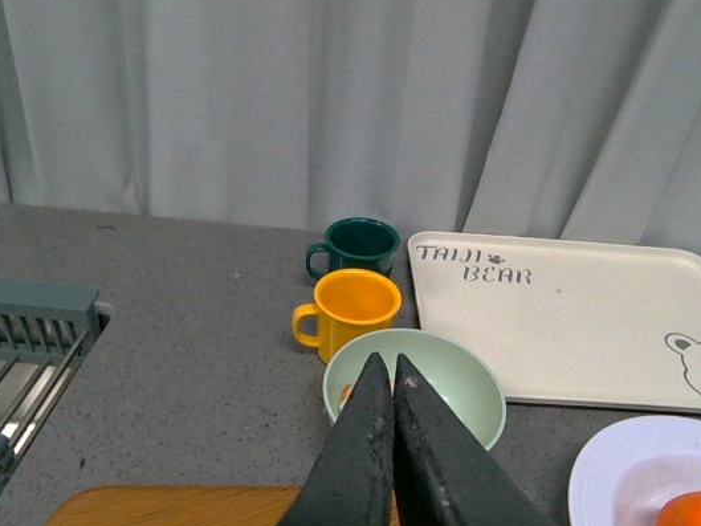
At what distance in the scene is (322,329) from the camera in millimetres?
459

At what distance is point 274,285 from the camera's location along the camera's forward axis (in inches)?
22.96

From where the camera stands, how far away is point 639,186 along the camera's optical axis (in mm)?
628

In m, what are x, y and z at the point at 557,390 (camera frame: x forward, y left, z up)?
(0.484, -0.188, -0.116)

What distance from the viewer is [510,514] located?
0.205ft

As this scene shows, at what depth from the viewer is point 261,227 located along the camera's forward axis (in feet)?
2.256

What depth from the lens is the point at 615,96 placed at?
591 mm

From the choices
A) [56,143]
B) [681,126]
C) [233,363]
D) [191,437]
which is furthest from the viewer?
[56,143]

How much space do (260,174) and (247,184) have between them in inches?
0.93

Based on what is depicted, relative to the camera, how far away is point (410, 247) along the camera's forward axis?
656mm

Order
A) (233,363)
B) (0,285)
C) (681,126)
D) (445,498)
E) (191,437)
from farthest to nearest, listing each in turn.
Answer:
(681,126)
(0,285)
(233,363)
(191,437)
(445,498)

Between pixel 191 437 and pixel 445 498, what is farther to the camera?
pixel 191 437

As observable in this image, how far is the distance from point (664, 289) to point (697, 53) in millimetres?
259

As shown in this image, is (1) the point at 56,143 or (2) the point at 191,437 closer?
(2) the point at 191,437

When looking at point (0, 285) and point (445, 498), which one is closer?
point (445, 498)

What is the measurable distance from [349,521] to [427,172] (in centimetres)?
59.7

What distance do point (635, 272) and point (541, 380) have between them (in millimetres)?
260

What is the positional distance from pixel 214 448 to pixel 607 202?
1.727 feet

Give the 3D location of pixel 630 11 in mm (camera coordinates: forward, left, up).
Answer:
(545, -281, 253)

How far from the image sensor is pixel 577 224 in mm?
669

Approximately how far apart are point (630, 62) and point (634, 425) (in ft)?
1.249

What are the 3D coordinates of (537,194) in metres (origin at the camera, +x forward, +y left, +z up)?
(0.647, -0.225, 0.083)

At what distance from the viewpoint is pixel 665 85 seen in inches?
21.97
